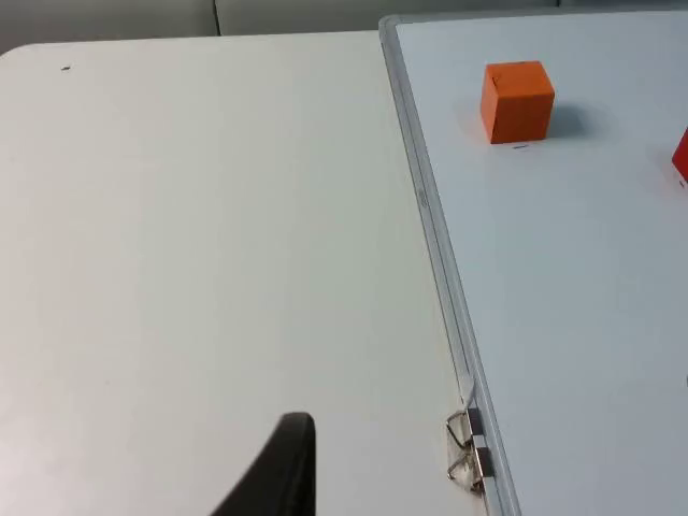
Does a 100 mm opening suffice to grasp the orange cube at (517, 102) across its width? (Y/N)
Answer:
Y
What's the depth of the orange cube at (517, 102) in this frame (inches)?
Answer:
Around 22.4 in
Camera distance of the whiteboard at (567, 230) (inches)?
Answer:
Around 20.8 in
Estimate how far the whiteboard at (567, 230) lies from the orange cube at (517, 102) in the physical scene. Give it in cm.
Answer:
Around 12.3 cm
